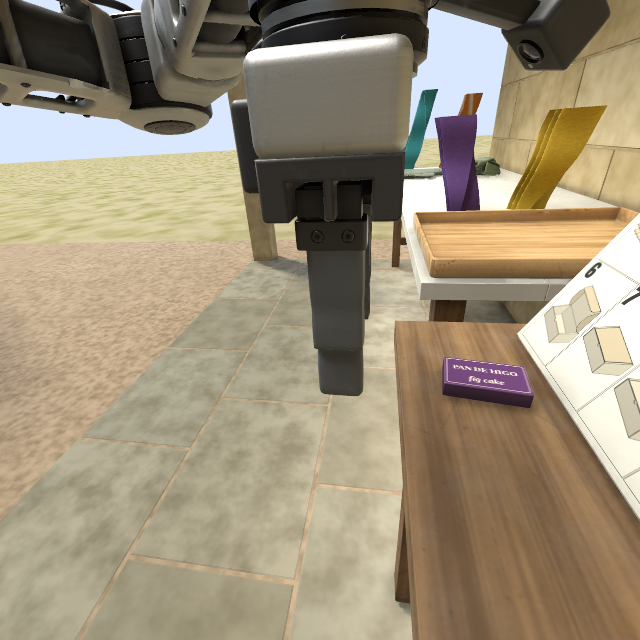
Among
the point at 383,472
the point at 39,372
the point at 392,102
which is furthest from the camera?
the point at 39,372

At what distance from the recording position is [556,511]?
283mm

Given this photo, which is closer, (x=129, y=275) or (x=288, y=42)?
(x=288, y=42)

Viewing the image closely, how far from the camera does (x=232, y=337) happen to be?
2.11 metres

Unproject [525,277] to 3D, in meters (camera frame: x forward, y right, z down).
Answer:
(0.693, 0.421, -0.087)

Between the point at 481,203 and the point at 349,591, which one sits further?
the point at 481,203

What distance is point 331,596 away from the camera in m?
0.91

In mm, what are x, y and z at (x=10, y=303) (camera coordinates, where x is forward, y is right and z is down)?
(2794, -2555, -136)

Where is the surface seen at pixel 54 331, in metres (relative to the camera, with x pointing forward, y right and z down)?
(2.320, -1.820, 0.079)

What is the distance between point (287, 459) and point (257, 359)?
2.320 ft

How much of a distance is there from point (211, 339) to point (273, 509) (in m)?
1.22

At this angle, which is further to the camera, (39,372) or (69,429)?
(39,372)

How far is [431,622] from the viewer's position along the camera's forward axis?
0.22 meters

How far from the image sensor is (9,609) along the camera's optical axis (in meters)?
0.92

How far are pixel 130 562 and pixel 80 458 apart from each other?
0.55 meters

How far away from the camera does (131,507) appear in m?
1.16

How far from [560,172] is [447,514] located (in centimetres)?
119.1

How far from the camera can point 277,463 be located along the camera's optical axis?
128.3cm

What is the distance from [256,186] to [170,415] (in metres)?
1.61

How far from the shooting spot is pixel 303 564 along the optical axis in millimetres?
977

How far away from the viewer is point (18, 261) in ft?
12.64

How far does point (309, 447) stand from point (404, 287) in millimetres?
1645

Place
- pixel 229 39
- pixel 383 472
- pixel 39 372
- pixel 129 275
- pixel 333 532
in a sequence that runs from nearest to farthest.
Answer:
pixel 229 39 < pixel 333 532 < pixel 383 472 < pixel 39 372 < pixel 129 275
